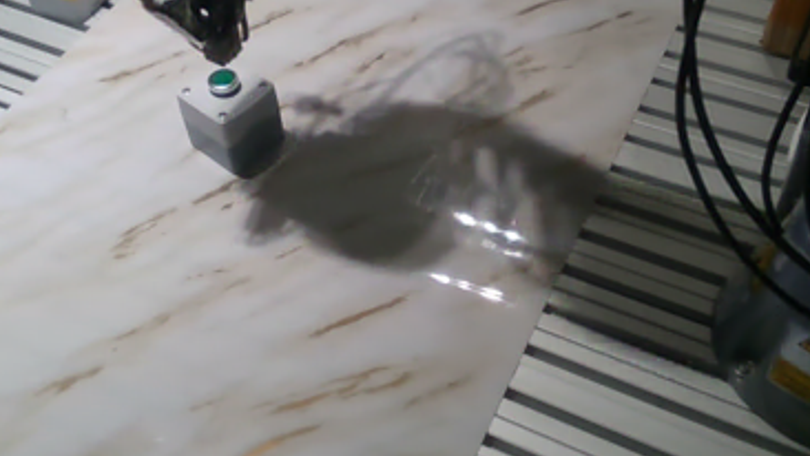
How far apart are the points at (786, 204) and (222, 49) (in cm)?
46.9
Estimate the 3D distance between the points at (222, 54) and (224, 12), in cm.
3.6
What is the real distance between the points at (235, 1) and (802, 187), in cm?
47.0
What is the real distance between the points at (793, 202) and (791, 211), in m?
0.006
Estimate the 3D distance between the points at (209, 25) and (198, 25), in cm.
2.1
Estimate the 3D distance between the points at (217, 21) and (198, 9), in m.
0.020
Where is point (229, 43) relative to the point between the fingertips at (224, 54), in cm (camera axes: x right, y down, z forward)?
0.5, -0.9, -0.6
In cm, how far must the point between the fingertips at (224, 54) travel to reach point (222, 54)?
1.9
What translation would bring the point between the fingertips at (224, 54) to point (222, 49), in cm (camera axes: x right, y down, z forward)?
0.2, -0.1, -2.3
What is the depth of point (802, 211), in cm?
71.2
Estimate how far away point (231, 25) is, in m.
0.866
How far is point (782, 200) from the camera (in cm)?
74.1
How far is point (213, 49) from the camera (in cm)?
86.1
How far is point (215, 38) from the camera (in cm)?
85.8
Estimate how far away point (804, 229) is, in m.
0.708
